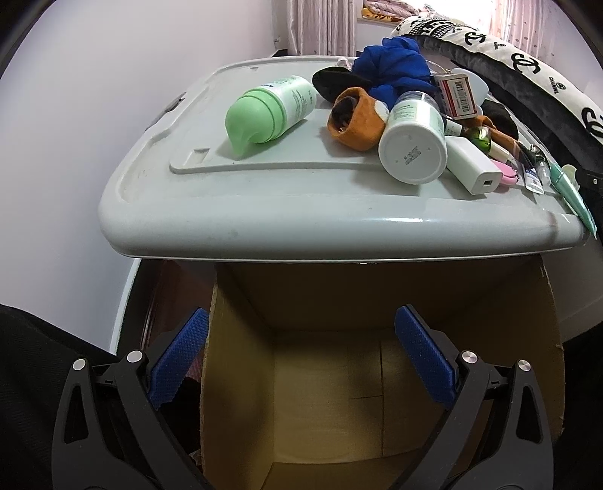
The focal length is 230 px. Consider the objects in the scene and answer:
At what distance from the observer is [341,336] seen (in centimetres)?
40.3

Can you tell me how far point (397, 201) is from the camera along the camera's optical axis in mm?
136

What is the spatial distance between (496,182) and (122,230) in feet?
0.954

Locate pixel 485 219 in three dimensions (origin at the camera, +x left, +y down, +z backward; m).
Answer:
(-0.132, -0.018, -0.130)

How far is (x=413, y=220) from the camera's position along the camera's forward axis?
12.9 cm

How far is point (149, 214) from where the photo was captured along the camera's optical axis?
0.134 metres

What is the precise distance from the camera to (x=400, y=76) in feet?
0.599

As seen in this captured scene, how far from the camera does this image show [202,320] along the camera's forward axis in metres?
0.104

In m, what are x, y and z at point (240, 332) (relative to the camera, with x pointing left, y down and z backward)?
(0.064, 0.088, -0.214)

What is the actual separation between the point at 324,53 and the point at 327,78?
6.103 ft

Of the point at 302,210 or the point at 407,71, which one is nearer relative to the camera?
the point at 302,210

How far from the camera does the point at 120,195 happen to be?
5.76 inches

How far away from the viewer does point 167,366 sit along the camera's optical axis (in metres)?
0.066

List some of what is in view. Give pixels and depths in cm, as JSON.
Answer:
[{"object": "white jar", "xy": [412, 145], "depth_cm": 12.0}, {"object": "grey bin lid", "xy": [263, 210], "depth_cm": 13.4}, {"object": "green pump bottle", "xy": [270, 109], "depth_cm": 14.6}, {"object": "open cardboard box", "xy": [328, 381], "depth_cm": 36.1}, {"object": "orange sock", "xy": [354, 121], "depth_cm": 14.3}, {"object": "white charger", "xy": [472, 172], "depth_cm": 13.0}]

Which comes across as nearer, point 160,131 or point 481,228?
point 481,228

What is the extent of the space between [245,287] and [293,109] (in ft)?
0.570

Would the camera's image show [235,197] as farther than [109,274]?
No

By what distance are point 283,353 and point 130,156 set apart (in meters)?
0.388
